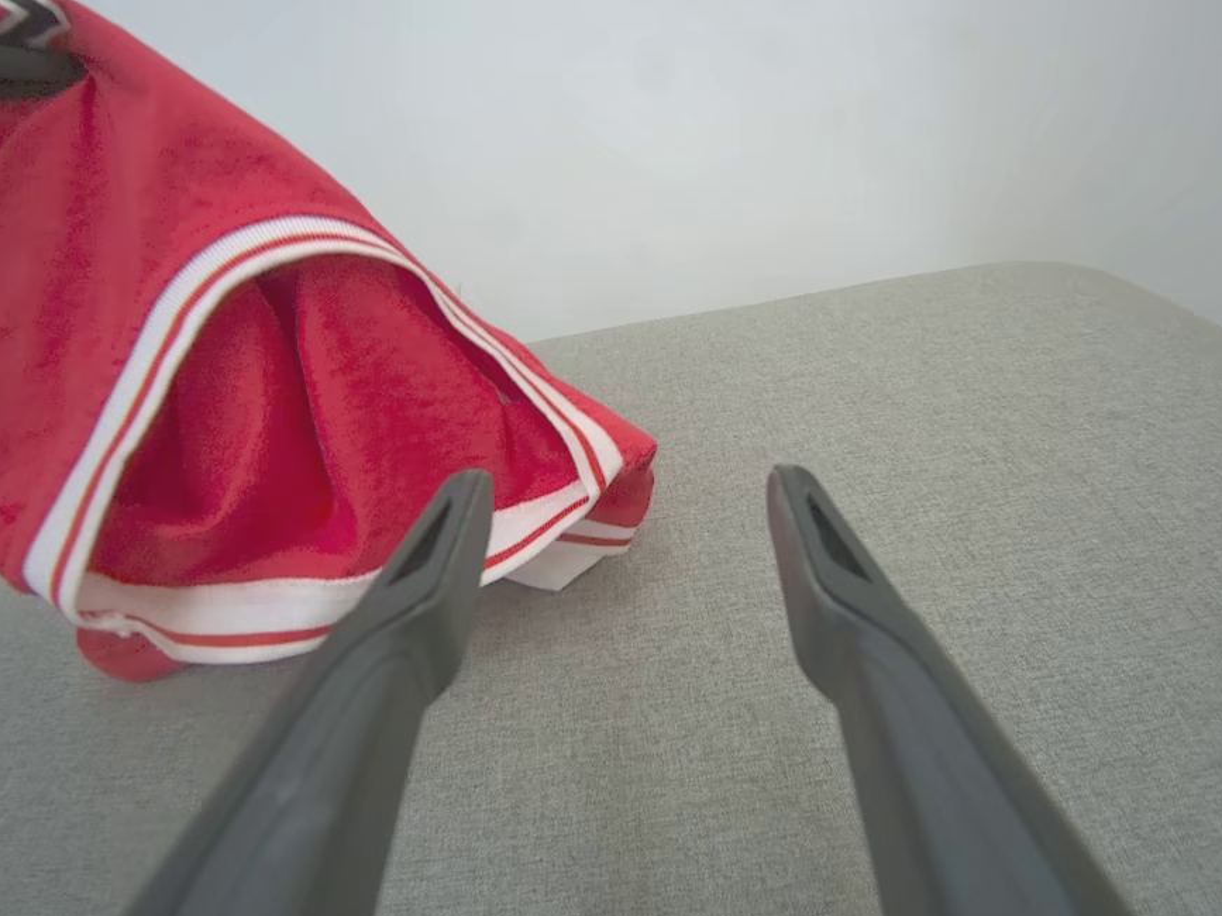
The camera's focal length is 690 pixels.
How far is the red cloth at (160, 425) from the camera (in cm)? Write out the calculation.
Real size ≈ 13.3 cm
Edge pixels: (26, 590), (349, 194)
Apparent size = √((349 - 26)² + (590 - 194)²) = 511 px
Distance from the camera = focal length × real size / apparent size = 690 × 13.3 / 511 = 18.0 cm
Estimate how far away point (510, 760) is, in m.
0.217
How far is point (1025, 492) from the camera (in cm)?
27.5
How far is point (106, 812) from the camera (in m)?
0.222
